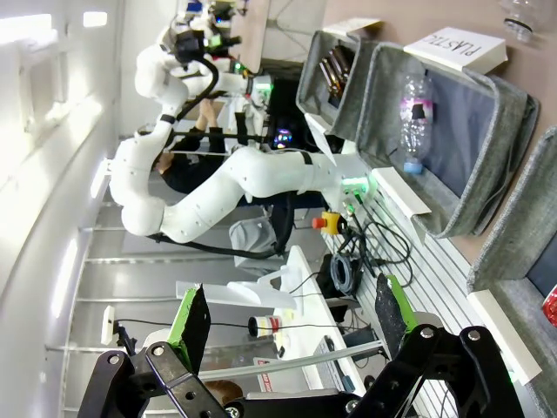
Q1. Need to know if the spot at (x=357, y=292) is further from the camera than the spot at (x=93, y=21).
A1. nope

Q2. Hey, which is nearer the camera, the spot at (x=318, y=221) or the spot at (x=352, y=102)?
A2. the spot at (x=352, y=102)

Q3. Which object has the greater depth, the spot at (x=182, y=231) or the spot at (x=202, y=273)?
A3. the spot at (x=202, y=273)

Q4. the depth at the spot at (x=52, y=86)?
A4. 246.7 centimetres

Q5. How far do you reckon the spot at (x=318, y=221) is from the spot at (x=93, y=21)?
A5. 412.7 centimetres

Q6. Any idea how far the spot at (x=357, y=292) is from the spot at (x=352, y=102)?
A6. 65.4 centimetres

